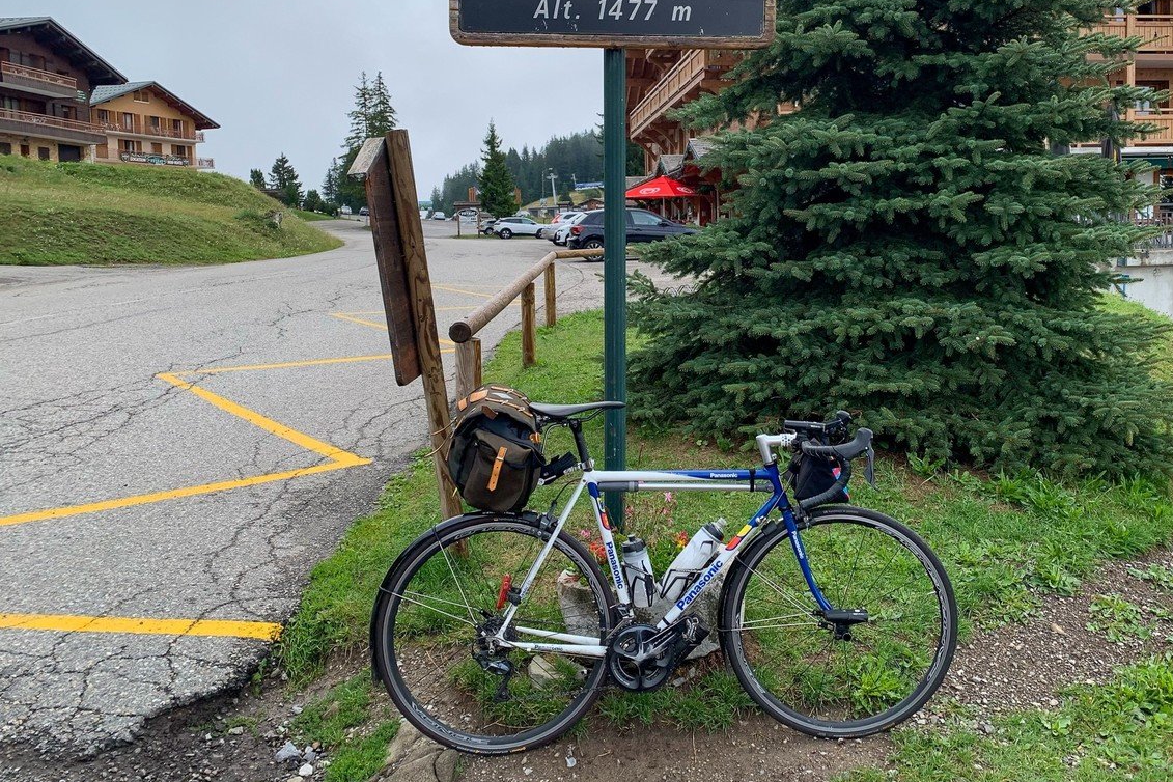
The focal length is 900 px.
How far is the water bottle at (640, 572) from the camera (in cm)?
299.0
